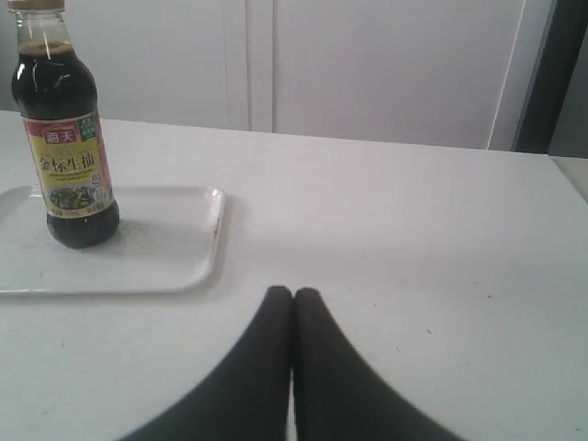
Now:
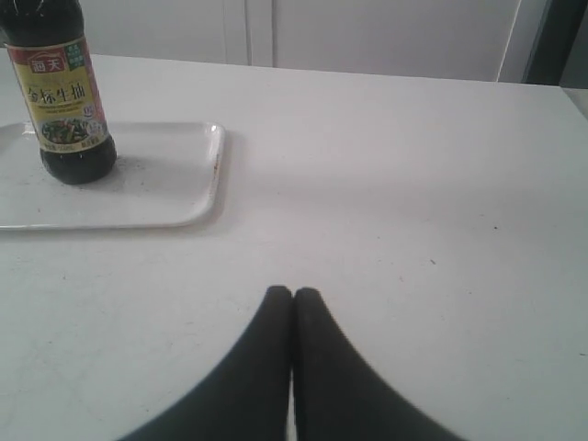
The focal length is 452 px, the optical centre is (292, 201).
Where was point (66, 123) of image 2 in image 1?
[74, 190]
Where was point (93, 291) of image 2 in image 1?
[90, 359]
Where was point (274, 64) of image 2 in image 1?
[273, 130]
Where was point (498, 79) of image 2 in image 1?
[488, 147]
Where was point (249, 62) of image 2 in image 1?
[250, 128]
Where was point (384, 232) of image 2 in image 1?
[381, 300]
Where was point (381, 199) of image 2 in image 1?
[377, 266]
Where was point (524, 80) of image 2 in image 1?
[513, 148]
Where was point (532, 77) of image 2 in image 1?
[521, 145]
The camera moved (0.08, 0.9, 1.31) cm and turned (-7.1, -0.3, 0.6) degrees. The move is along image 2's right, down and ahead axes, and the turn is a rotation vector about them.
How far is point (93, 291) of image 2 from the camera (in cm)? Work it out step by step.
Same point in image 1: (90, 359)
Lens distortion: small
With the camera's turn undone = (90, 359) rotated by (7.1, 0.3, -0.6) degrees = (101, 300)
Shift in y = 300 − 291 = 9 px, too small to triangulate
Estimated depth ≈ 33.4 cm
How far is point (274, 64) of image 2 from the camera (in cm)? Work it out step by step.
Same point in image 1: (273, 130)
Lens distortion: small
With the camera's turn undone = (273, 130) rotated by (7.1, 0.3, -0.6) degrees = (274, 71)
Shift in y = 71 − 64 = 7 px, too small to triangulate
Estimated depth ≈ 117.8 cm
